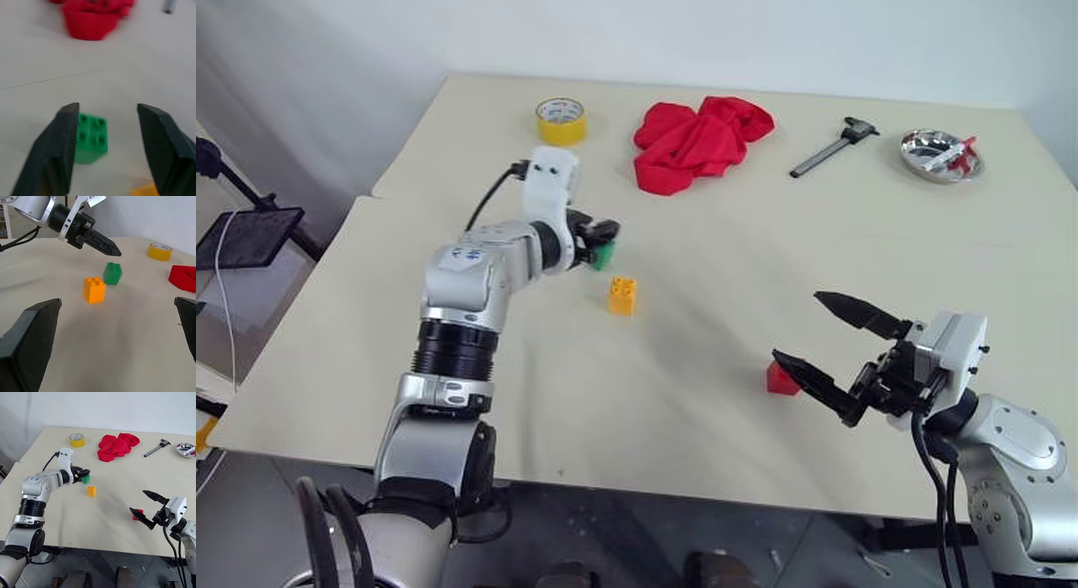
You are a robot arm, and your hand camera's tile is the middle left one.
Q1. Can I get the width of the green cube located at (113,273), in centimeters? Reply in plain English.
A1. The span of the green cube located at (113,273) from edge to edge is 4 centimeters.

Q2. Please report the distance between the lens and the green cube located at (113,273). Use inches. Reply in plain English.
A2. In camera coordinates, the green cube located at (113,273) has a depth of 13 inches.

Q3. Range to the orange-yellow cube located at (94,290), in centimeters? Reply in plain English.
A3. The range from the camera to the orange-yellow cube located at (94,290) is 30 centimeters.

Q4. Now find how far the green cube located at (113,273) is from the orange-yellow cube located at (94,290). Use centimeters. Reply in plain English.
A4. As the crow flies, the orange-yellow cube located at (94,290) to the green cube located at (113,273) is 6 centimeters.

